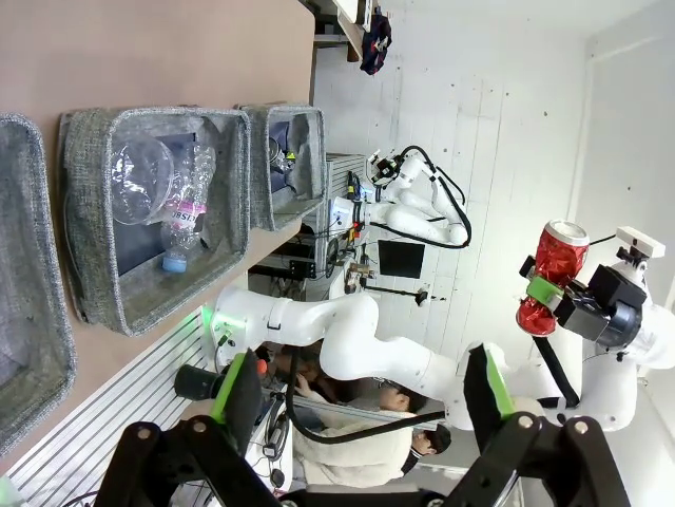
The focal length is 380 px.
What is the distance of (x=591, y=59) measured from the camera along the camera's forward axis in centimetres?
261.5

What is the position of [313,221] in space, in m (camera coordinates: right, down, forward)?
(-0.143, -0.196, 1.968)

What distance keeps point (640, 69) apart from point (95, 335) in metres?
3.113

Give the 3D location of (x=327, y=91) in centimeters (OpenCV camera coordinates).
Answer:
(-13.3, -159.3, 340.1)

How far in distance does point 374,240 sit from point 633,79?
7.854 ft

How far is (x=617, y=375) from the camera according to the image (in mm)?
429

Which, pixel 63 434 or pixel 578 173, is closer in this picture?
pixel 63 434

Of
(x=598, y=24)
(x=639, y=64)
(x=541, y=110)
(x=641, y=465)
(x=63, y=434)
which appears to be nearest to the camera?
(x=63, y=434)

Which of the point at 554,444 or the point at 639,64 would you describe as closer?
the point at 554,444

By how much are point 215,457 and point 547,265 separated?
361 mm

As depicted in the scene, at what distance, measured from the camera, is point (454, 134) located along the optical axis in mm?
3267

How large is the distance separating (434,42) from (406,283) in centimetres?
233.1

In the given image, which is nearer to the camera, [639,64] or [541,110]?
[639,64]

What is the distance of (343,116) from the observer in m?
3.436

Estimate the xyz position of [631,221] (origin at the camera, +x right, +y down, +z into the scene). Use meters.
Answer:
(1.987, -0.261, 2.085)

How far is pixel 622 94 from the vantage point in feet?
6.971

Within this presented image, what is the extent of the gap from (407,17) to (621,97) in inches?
79.24

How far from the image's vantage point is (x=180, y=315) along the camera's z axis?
55.0cm

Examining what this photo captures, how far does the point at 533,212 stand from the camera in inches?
128.59

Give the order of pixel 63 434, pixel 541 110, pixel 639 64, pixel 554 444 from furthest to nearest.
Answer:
1. pixel 541 110
2. pixel 639 64
3. pixel 63 434
4. pixel 554 444

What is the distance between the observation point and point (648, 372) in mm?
1710

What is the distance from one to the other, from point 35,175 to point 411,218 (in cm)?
183.5

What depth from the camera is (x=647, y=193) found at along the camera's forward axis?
1881mm
